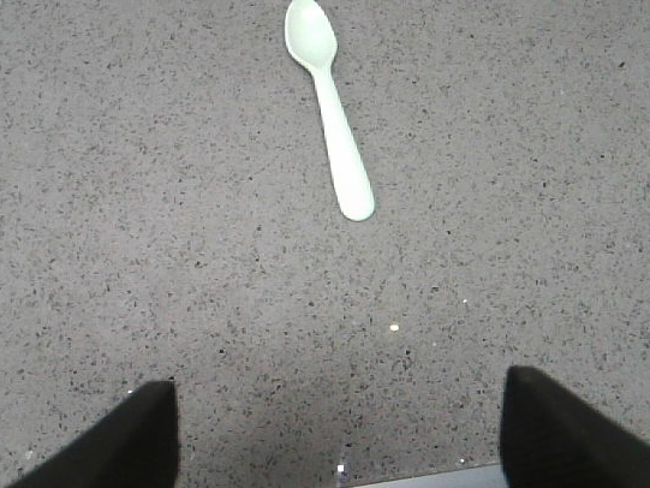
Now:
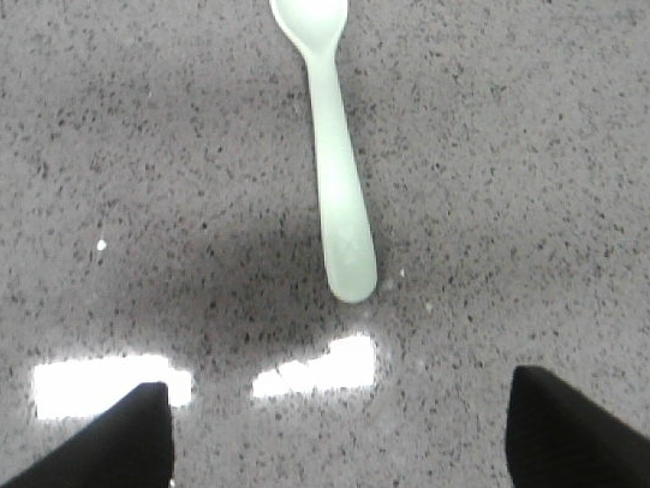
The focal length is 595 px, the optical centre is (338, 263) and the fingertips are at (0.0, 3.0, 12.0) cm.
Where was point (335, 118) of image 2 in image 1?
[336, 109]
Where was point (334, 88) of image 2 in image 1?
[333, 92]
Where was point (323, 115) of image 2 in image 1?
[327, 108]
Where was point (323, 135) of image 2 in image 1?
[327, 115]
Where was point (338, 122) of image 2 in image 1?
[337, 111]
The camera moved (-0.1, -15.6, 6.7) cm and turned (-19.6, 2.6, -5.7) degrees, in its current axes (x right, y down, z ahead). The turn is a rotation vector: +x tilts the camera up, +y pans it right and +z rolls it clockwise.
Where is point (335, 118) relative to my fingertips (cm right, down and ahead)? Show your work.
Match in image 1: (336, 109)
Lens distortion: small
Without the rotation = (336, 109) rotated by (19.6, -2.6, 5.7) degrees = (335, -141)
Parallax in y = -141 - 118 = -259 px
Pixels from centre = -141 - 263 = -404 px
Depth = (focal length * move down - pixels from centre * move ahead) / parallax = (595 * (-15.6) - (-404) * 6.7) / (-259) = (-9282 - (-2706.8)) / (-259) = -6575.2 / (-259) = 25.4 cm
Right of the camera = (x - centre x) * depth / focal length = (335 - 338) * 25.4 / 595 = -0.1 cm
Down from the camera = (y - centre y) * depth / focal length = (118 - 263) * 25.4 / 595 = -6.2 cm
From the fingertips = (right, down, depth) - fingertips = (-0.1, -6.2, 25.4) - (0.0, 3.0, 12.0) = (-0.1, -9.2, 13.4) cm
Would the fingertips close on that exact spot? no
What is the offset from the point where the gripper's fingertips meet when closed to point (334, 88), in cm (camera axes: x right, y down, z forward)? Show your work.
Match in image 1: (333, 92)
Lens distortion: small
Without the rotation = (333, 92) rotated by (19.6, -2.6, 5.7) degrees = (334, -164)
Parallax in y = -164 - 88 = -252 px
Pixels from centre = -164 - 263 = -427 px
Depth = (focal length * move down - pixels from centre * move ahead) / parallax = (595 * (-15.6) - (-427) * 6.7) / (-252) = (-9282 - (-2860.9)) / (-252) = -6421.1 / (-252) = 25.5 cm
Right of the camera = (x - centre x) * depth / focal length = (334 - 338) * 25.5 / 595 = -0.2 cm
Down from the camera = (y - centre y) * depth / focal length = (88 - 263) * 25.5 / 595 = -7.5 cm
From the fingertips = (right, down, depth) - fingertips = (-0.2, -7.5, 25.5) - (0.0, 3.0, 12.0) = (-0.2, -10.5, 13.5) cm
Would the fingertips close on that exact spot? no
